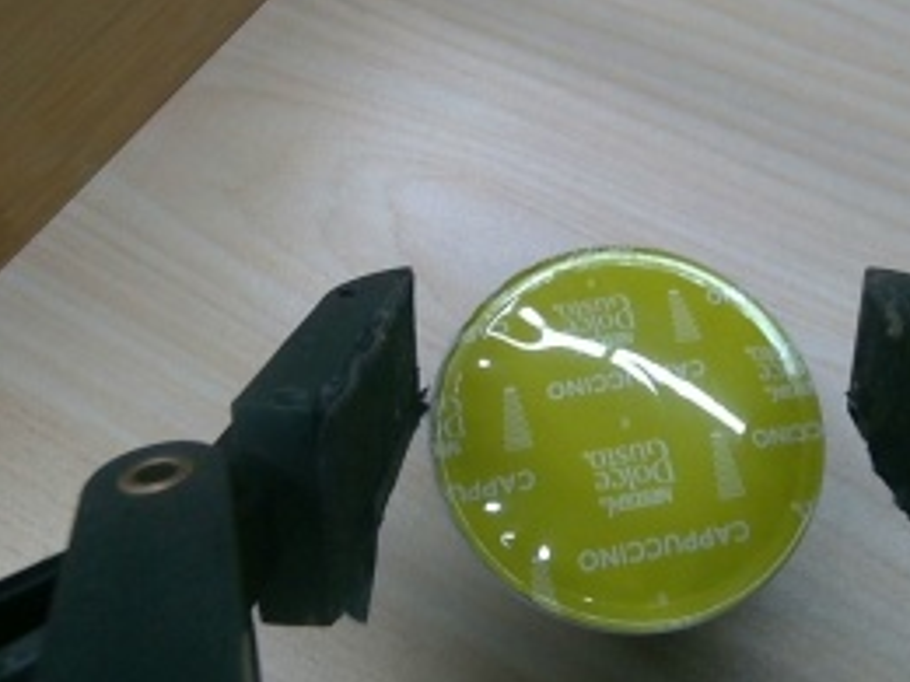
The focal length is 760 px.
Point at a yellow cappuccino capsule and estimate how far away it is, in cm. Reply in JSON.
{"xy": [628, 414], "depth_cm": 8.5}
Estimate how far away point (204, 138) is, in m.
0.165
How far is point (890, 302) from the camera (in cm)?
8.6
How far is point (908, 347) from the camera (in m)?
0.082
